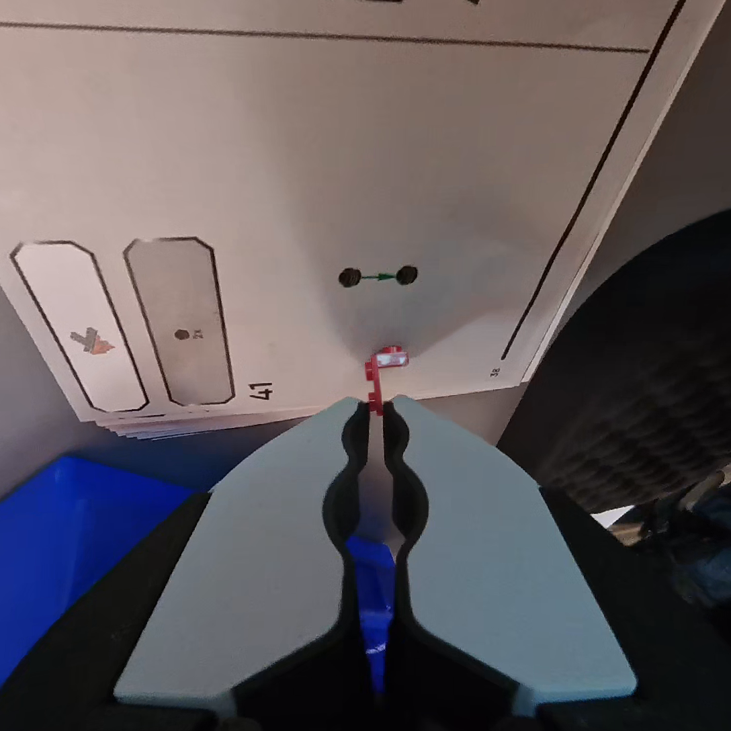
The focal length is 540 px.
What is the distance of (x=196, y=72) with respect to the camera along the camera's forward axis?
9.0 centimetres

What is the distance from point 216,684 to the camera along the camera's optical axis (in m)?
0.06

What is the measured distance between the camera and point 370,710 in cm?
18.6

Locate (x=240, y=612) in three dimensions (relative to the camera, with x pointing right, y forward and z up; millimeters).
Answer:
(-17, 70, -34)

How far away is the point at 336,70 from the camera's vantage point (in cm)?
9.4

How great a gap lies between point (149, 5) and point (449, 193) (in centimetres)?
6.1

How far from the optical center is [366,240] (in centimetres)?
12.3

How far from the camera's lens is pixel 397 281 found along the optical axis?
0.14 metres

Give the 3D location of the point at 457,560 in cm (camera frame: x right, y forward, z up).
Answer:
(1.4, 7.8, -3.0)

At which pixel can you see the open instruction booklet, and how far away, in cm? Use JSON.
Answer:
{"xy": [221, 130], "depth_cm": 9.8}

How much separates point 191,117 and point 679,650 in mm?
107

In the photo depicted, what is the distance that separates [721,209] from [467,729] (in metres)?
0.14

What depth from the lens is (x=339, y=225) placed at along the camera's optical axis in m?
0.12

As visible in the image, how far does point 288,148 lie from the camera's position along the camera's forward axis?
0.338ft
